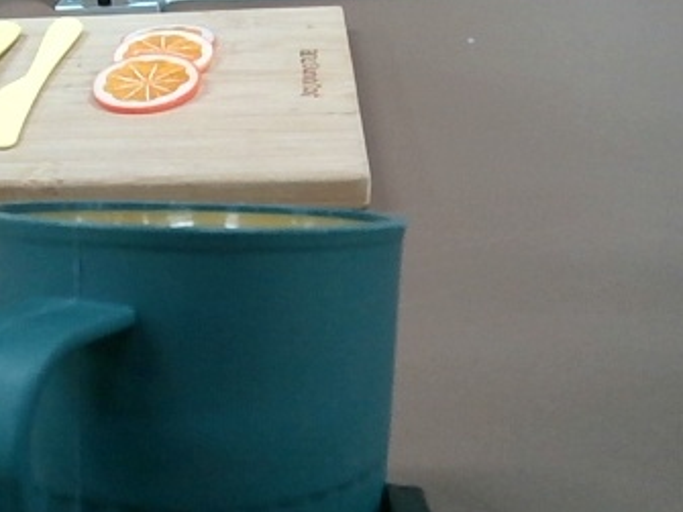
How far is the cup at pixel (184, 360) from me, looking through this camera in millimeters?
109 millimetres
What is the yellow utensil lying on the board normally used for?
Spreading soft food
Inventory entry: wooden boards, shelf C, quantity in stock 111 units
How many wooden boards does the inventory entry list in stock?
111 units
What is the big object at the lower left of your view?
It is a dark teal cup with a handle.
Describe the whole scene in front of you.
A dark teal cup with a handle stands close to the camera, on the left side of the view. Behind it is a light wooden board holding orange slices and yellow utensils. The rest of the view is mostly a plain greyish-brown surface.
